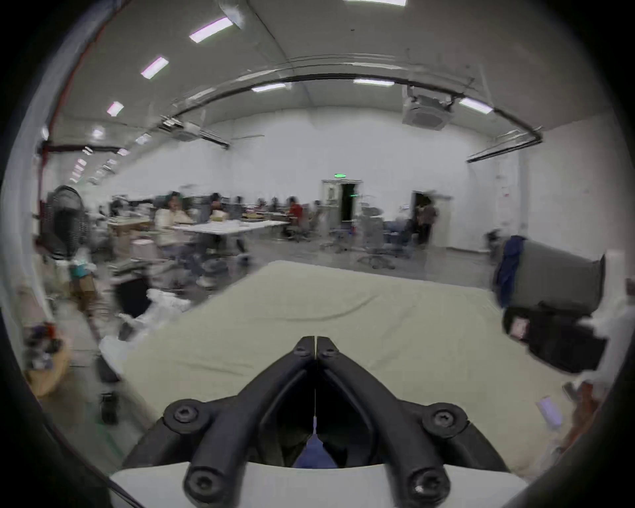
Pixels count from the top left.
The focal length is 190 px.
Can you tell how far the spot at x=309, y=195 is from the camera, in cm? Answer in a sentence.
The spot at x=309, y=195 lies at roughly 727.2 cm from the camera.
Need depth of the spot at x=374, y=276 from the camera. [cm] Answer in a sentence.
The estimated depth of the spot at x=374, y=276 from the camera is 143.7 cm.
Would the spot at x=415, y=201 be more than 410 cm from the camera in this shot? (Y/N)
Y
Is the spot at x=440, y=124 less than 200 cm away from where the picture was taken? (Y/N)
N
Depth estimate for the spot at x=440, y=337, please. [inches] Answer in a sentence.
In this image, the depth of the spot at x=440, y=337 is roughly 26.5 in.
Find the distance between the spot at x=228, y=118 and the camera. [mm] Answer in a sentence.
Relative to the camera, the spot at x=228, y=118 sits at a depth of 7021 mm.
